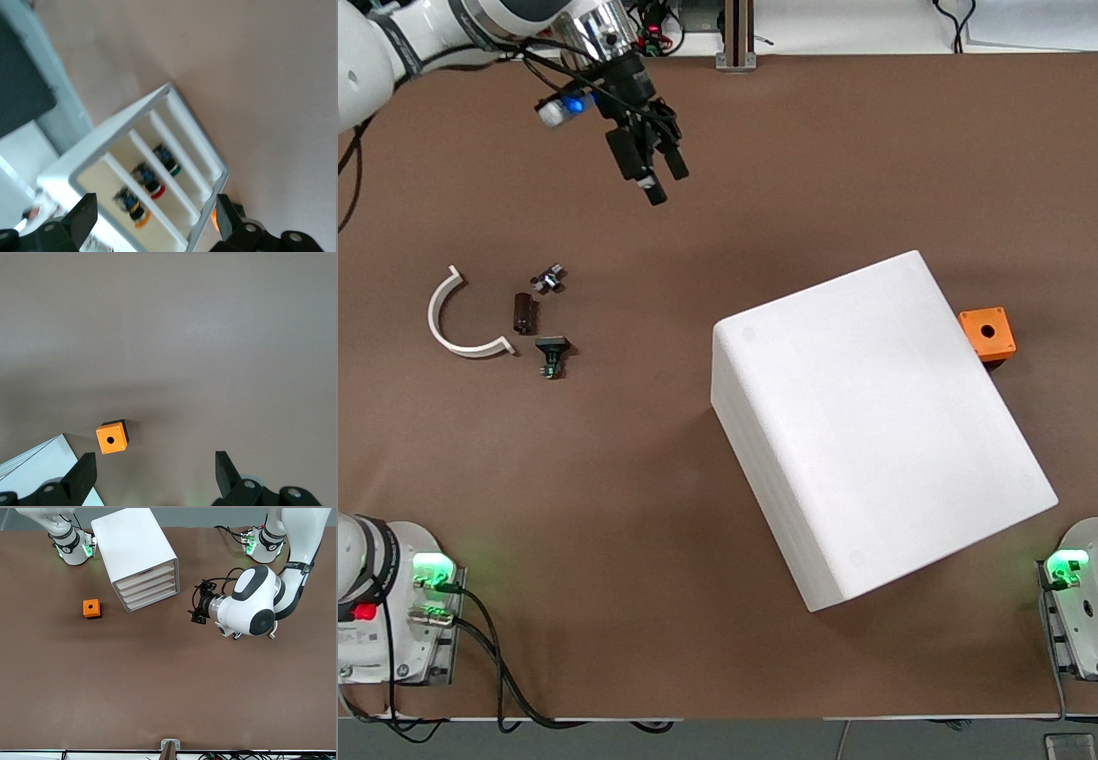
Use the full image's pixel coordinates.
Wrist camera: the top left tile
L/R offset to the red-capped button seen at (149, 183) from the tips, in centimeters? Answer in a sentence.
Answer:
It comes to 3.2 centimetres to the left.
The red-capped button seen at (149, 183): how far in front of the fingers, along the direction the hand points, in centimeters? Tell me briefly.
Answer:
Roughly 26.5 centimetres ahead of the tips.
How far must I push the gripper forward so the fingertips line up with the green-capped button seen at (168, 161), in centimeters? Tell me briefly.
Answer:
Around 31.2 centimetres to go.
Exercise: find the lateral displacement from the fingertips to the green-capped button seen at (168, 161). Use centimeters. Tell me briefly.
Answer:
Around 0.6 centimetres to the right.
